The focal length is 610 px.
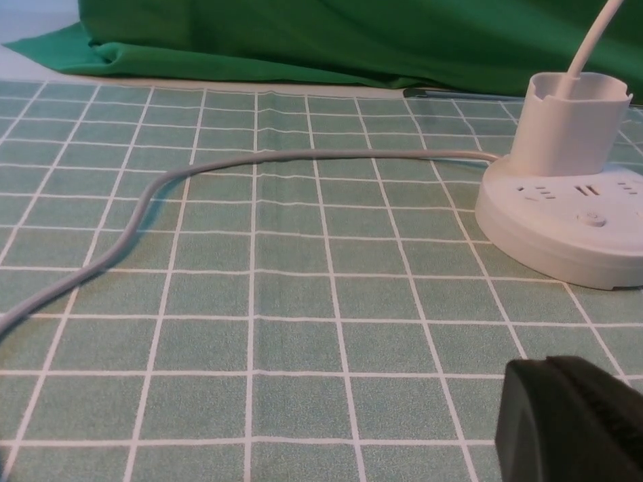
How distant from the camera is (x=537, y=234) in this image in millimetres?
381

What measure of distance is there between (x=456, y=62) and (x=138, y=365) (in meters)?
0.436

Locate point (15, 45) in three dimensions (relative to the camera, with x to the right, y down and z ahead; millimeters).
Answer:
(-324, -208, 653)

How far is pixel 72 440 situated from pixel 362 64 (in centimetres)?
45.0

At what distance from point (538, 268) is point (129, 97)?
39.5cm

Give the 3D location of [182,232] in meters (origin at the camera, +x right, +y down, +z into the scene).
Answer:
(-0.093, -0.005, 0.408)

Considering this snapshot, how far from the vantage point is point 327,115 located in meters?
0.572

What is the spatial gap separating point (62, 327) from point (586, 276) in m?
0.307

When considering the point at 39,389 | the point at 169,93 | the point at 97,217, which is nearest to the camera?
the point at 39,389

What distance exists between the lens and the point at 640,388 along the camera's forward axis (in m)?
0.320

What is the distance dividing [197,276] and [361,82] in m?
0.325

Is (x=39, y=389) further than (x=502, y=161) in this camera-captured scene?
No

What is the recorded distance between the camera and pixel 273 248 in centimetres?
40.1

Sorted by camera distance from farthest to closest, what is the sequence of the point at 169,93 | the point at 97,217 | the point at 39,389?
the point at 169,93 → the point at 97,217 → the point at 39,389

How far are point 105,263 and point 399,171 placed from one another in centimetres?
24.1

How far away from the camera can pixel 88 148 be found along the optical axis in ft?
1.606

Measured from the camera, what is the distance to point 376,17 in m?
0.578

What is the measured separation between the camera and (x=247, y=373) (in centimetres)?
31.3

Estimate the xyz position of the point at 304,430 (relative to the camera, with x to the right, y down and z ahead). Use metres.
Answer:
(-0.008, 0.089, 0.287)

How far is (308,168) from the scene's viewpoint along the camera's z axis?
0.491 meters

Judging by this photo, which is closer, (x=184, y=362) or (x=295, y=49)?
(x=184, y=362)

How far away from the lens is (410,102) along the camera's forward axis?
60.4 centimetres

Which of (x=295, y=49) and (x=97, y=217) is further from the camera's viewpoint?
(x=295, y=49)
